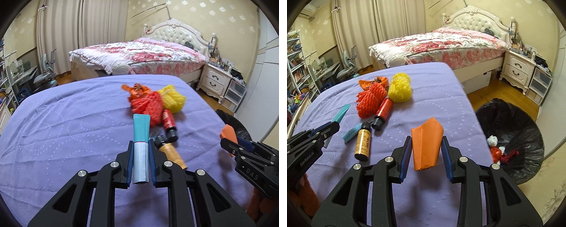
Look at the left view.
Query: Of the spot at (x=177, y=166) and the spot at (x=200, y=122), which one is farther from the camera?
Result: spot at (x=200, y=122)
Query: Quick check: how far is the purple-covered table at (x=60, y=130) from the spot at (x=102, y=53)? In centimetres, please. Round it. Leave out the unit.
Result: 75
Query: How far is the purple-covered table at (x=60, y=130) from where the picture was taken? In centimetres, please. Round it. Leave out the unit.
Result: 18
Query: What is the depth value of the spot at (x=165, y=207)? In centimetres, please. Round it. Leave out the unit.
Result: 10
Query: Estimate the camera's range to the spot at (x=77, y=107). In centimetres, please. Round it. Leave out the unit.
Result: 24
